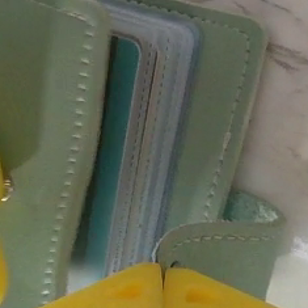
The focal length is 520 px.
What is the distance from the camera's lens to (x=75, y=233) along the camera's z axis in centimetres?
12.2

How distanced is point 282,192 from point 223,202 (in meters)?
0.014

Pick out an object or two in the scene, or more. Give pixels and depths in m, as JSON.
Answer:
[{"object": "teal card", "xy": [122, 121], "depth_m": 0.115}]

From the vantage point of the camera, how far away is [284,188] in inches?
4.77

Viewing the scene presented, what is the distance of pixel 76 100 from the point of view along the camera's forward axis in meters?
0.108

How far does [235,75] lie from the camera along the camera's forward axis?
0.369 ft

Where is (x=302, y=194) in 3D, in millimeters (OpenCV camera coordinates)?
(34, 9, 120)

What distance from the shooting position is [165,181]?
4.70 inches

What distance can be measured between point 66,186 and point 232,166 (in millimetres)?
38

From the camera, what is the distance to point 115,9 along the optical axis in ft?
0.364

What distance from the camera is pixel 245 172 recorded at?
12.6cm

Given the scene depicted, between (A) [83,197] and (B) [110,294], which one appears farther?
(A) [83,197]

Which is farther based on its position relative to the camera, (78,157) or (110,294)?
(78,157)

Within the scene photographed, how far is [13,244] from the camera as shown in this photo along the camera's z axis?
0.426 feet

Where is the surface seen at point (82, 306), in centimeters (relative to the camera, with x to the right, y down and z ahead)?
(-1.0, 2.2, 7.8)

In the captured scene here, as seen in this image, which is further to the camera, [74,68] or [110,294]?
[74,68]

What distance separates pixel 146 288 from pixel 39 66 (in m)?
0.055
